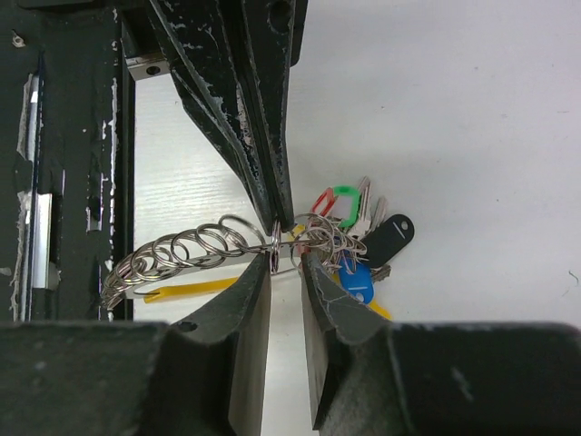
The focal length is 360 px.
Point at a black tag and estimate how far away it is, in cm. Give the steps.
Location: (386, 241)
Edges: (376, 228), (396, 253)
Span in the image = √((396 − 376)² + (253 − 228)²) = 32 px
True span ≈ 2.1 cm
Distance from the camera = focal length × true span ÷ span in the image = 360 × 2.1 ÷ 32 = 23.6 cm
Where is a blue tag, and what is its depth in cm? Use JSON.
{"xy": [358, 283], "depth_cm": 22.6}
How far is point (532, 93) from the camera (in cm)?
26.6
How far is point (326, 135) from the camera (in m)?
0.265
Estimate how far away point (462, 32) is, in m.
0.277
